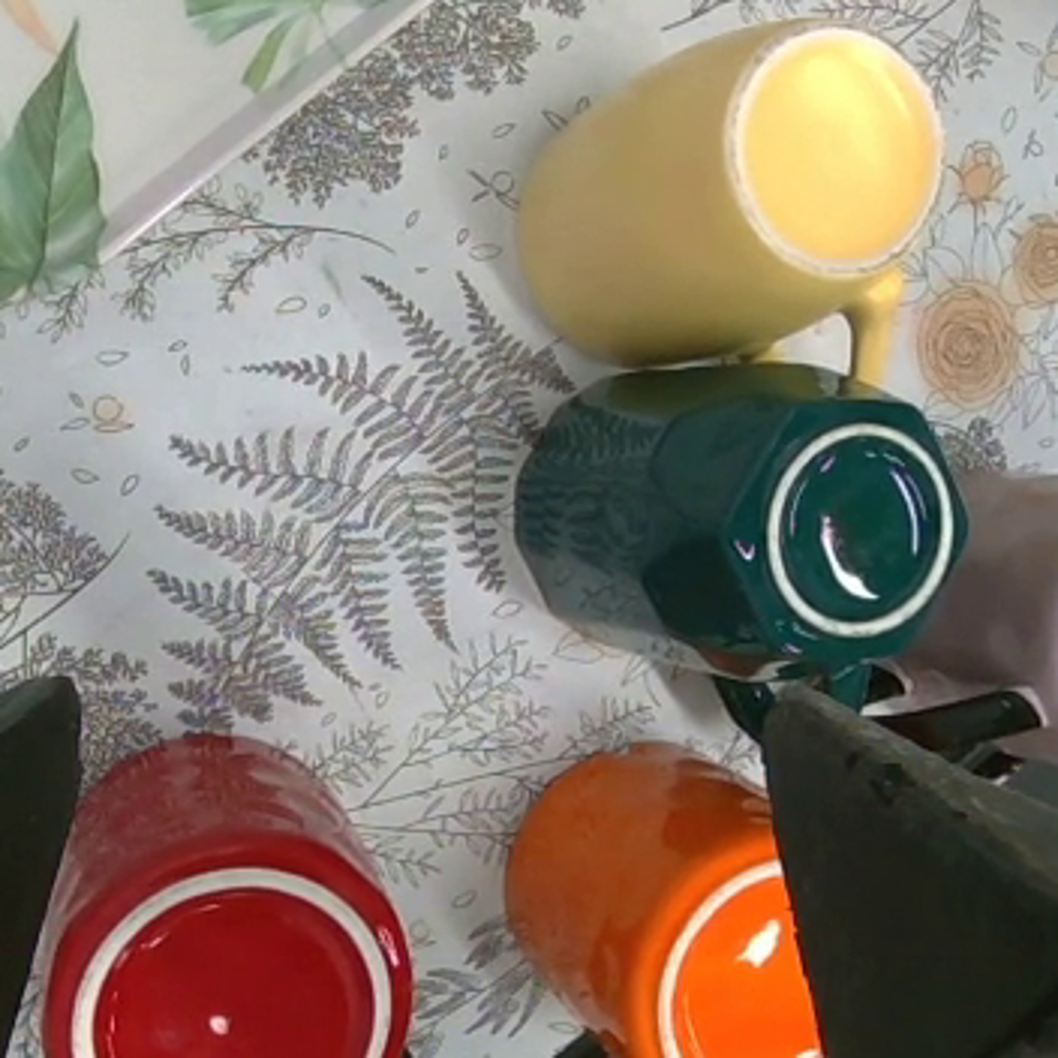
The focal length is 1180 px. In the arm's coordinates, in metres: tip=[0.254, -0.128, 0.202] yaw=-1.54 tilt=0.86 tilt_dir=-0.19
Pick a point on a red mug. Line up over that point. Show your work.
Red mug: pixel (226, 999)
Spot straight below the gripper: (250, 598)
Error right in the picture: about -0.013 m
Error up in the picture: about -0.081 m
Picture right, in the arm's axes = (cos(yaw), sin(yaw)) = (cos(-1.54), sin(-1.54)) = (0.031, -1.000)
Picture up, in the arm's axes = (-sin(yaw), cos(yaw)) = (1.000, 0.031)
Move = error right * picture right + error up * picture up = -0.013 * (0.031, -1.000) + (-0.081) * (1.000, 0.031) = (-0.081, 0.010) m
Target = tip + move = (0.254, -0.128) + (-0.081, 0.010) = (0.173, -0.118) m
Length of the move = sqrt((-0.081)^2 + 0.010^2) = 0.082 m
Lined up already (within 0.02 m)? 0.082 >= 0.02, so no
